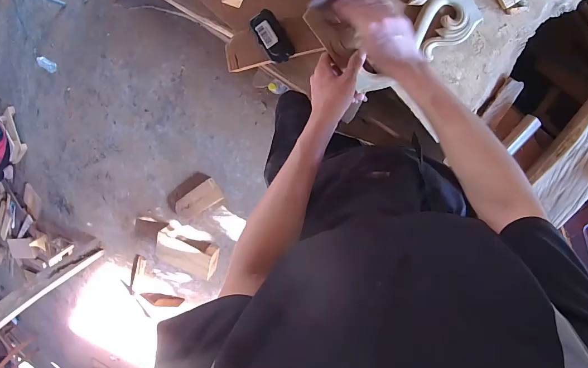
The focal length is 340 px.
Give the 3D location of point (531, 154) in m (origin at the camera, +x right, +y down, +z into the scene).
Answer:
(0.490, -0.058, 0.585)

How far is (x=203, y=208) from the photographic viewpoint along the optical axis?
5.814 ft

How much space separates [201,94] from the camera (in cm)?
160.6

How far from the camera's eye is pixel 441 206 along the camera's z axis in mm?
444

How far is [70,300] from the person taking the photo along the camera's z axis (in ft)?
8.052

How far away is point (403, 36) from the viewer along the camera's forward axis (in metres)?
0.459

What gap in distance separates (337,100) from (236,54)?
0.835 feet

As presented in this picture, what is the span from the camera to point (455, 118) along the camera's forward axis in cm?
41.3

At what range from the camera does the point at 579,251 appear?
541 millimetres

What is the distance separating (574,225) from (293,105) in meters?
0.756

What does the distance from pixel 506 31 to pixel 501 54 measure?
50mm

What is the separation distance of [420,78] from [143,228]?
74.57 inches

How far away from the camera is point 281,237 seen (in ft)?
1.509

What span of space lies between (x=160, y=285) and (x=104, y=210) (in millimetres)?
593

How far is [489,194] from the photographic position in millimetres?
380

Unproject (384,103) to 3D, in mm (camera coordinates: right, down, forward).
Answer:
(207, -186, 758)

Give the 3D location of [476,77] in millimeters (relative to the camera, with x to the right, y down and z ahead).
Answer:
(340, -202, 557)
